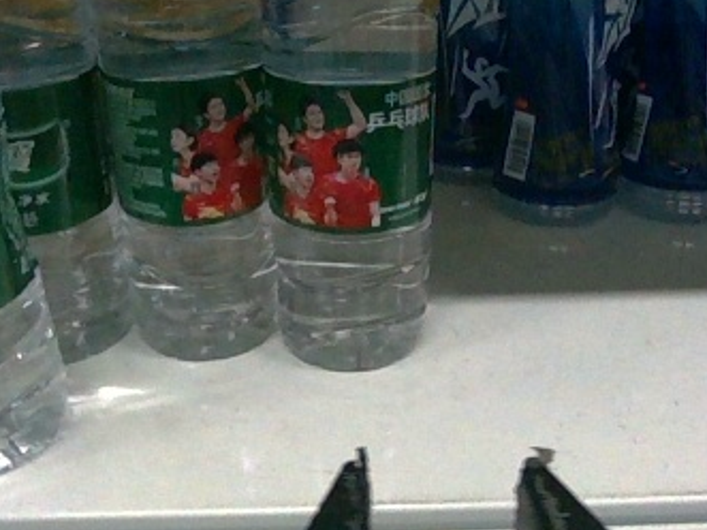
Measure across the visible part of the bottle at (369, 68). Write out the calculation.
Actual span ≈ 5.8 cm
Opposite edges: (265, 68), (434, 68)
Span in the image = 434 - 265 = 169 px
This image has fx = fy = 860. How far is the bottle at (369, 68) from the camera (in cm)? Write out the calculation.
Distance = focal length · actual span / span in the image = 860 · 5.8 / 169 = 29.5 cm
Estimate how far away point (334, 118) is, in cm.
29.0
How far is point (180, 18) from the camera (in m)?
0.288
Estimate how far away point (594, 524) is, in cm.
8.4
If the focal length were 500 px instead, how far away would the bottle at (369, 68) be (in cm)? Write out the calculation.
Distance = focal length · actual span / span in the image = 500 · 5.8 / 169 = 17.2 cm
